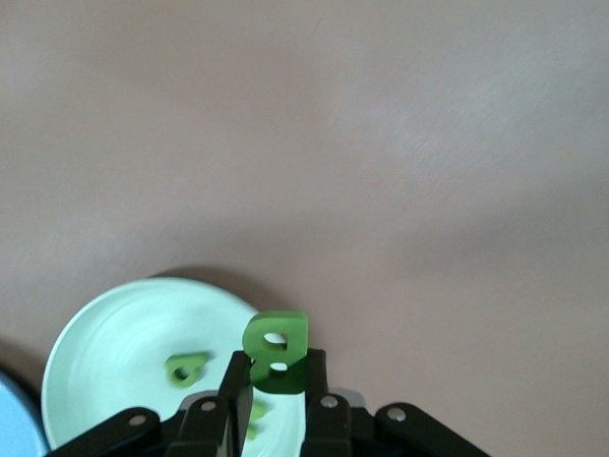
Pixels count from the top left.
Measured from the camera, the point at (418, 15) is 0.270 meters away.
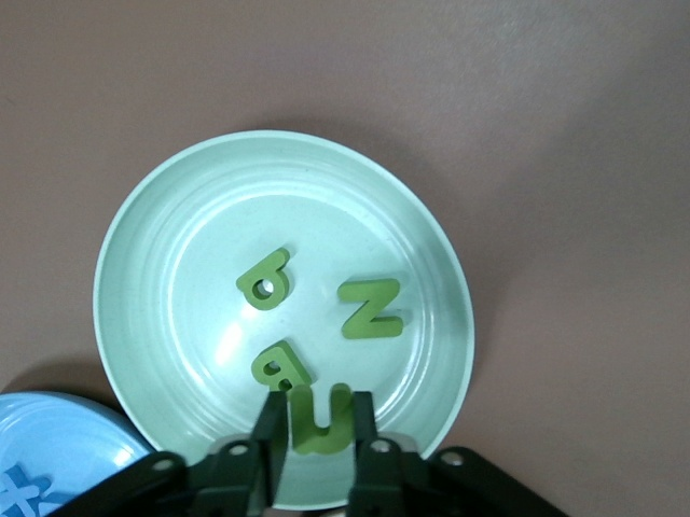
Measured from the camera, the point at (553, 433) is 0.221 meters away.
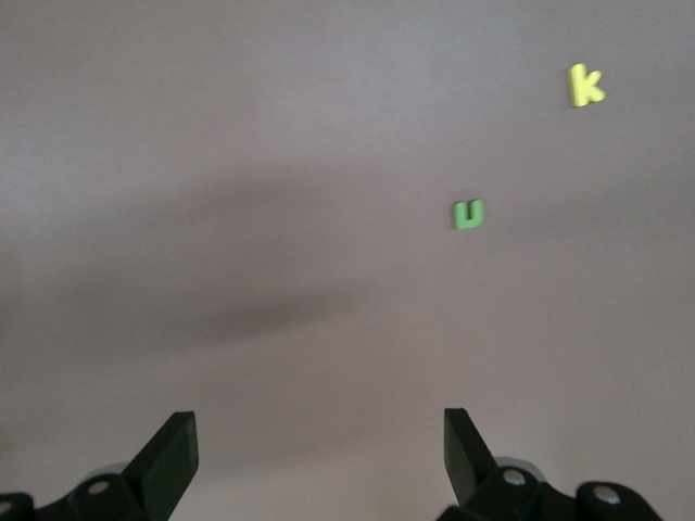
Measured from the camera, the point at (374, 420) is 0.433 meters away.
